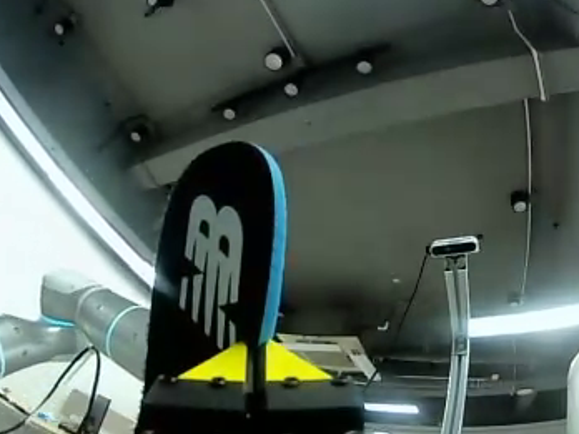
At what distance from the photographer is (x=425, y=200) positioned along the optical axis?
2581 millimetres

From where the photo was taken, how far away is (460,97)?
164.6cm

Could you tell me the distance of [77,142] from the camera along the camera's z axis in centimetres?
256.8

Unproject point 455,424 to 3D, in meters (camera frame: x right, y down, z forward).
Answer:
(0.357, 0.426, 0.577)

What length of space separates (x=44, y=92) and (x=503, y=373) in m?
5.87

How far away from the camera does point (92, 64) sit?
99.20 inches

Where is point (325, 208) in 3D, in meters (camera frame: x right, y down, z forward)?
(0.304, -0.071, 2.969)

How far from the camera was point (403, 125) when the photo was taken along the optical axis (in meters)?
2.21

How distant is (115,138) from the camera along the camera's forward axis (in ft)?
9.47

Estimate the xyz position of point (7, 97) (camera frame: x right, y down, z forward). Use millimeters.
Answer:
(-2209, -976, 1997)

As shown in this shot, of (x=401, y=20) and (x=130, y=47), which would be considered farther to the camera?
(x=130, y=47)

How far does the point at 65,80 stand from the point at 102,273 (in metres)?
1.85

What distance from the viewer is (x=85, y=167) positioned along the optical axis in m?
2.63

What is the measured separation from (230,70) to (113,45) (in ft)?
3.50

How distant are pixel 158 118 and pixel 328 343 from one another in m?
2.78

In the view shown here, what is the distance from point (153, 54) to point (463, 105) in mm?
2173

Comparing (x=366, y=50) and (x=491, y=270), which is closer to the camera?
(x=366, y=50)

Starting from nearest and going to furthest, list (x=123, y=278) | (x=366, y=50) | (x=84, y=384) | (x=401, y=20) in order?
(x=401, y=20)
(x=366, y=50)
(x=84, y=384)
(x=123, y=278)

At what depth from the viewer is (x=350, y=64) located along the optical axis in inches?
79.93

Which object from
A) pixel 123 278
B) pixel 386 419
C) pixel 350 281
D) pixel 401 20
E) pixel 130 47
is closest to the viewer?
pixel 401 20

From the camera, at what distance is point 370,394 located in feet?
14.04

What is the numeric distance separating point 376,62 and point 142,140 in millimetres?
2089

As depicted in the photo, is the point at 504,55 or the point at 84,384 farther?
the point at 84,384
